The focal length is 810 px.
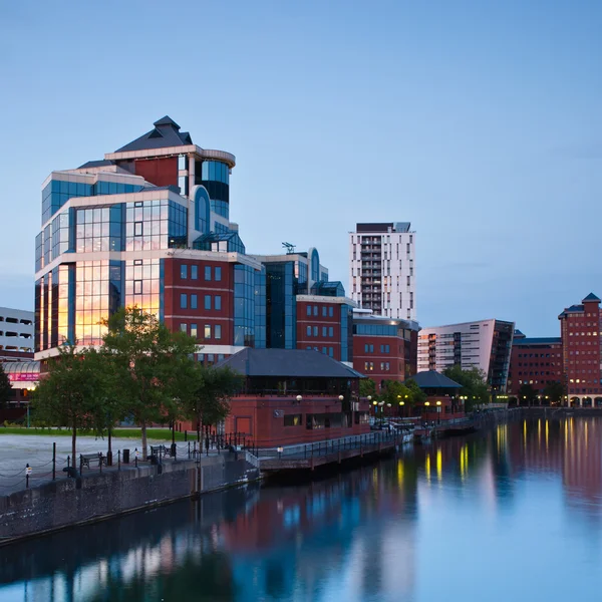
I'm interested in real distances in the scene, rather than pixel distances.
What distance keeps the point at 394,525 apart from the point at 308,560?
11647 mm

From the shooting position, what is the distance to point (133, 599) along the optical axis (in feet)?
112

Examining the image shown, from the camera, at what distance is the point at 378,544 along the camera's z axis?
45281 millimetres

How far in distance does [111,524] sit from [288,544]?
10.1m

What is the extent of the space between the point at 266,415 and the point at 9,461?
98.6 feet

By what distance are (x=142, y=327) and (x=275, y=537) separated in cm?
1984

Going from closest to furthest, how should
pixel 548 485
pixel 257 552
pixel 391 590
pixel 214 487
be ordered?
pixel 391 590 → pixel 257 552 → pixel 214 487 → pixel 548 485

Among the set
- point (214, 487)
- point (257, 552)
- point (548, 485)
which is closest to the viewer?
point (257, 552)

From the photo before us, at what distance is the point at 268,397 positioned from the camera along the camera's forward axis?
258 ft

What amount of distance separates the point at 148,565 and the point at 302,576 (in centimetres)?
750

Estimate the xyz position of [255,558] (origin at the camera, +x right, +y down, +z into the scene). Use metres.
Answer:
(-2.32, 13.08, 41.34)

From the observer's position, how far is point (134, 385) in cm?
5634

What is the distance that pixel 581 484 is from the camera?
72.4 metres

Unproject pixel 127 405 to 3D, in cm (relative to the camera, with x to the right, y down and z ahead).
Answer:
(-1187, 719, 5581)

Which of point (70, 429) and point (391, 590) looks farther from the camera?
point (70, 429)

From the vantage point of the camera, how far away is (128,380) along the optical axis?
2218 inches

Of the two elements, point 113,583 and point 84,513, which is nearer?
point 113,583

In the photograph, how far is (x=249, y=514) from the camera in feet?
173

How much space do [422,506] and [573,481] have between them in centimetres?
2273

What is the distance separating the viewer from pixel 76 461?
166 ft

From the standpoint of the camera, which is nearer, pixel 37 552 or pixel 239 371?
pixel 37 552

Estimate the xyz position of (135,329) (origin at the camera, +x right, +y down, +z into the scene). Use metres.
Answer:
(-11.84, 2.05, 58.34)

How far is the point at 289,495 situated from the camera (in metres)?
62.0
